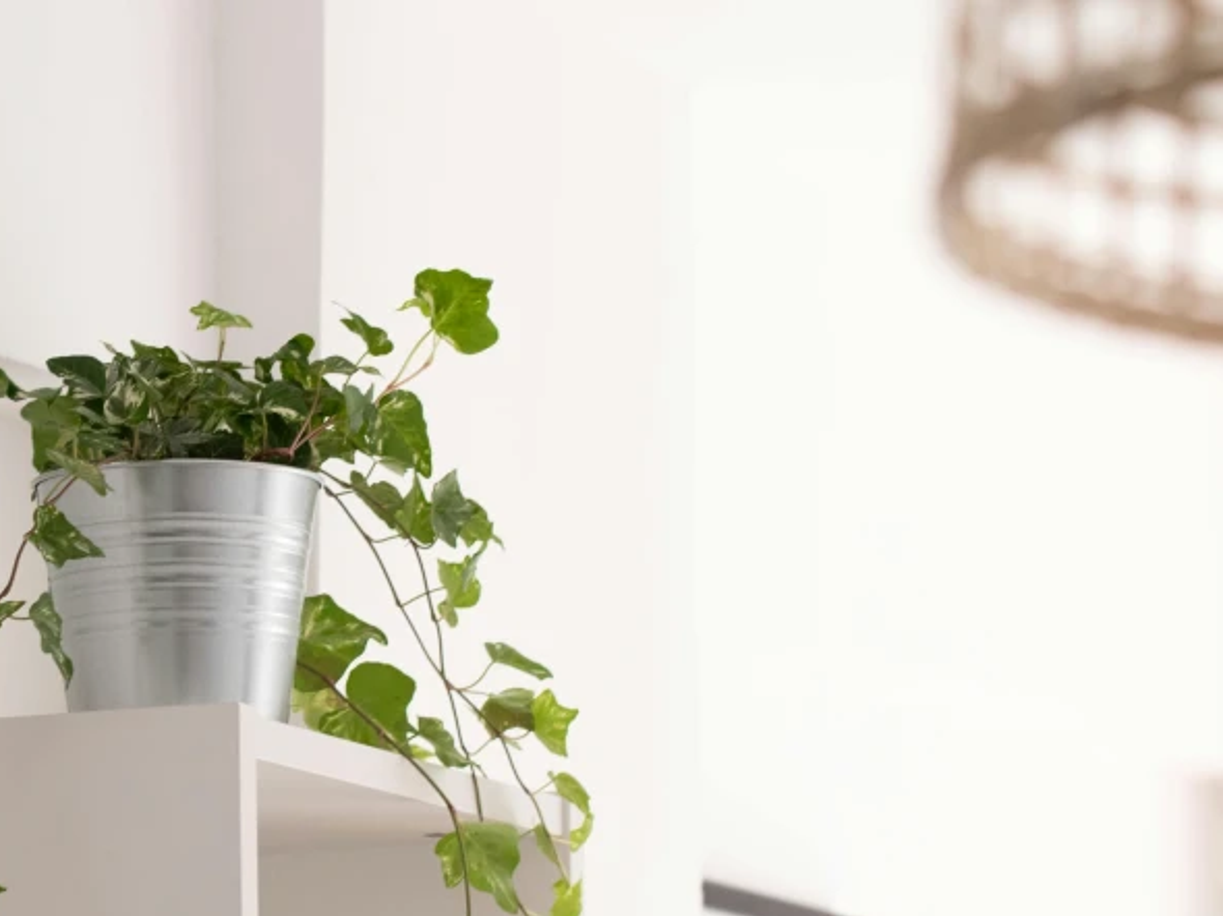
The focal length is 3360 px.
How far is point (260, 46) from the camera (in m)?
2.123
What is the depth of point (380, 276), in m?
2.148
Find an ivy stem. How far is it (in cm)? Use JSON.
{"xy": [465, 877], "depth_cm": 165.7}
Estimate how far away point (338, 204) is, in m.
2.105
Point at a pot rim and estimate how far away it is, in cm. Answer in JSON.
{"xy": [185, 463], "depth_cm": 160.1}
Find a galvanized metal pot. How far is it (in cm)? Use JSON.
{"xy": [187, 583], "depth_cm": 159.9}
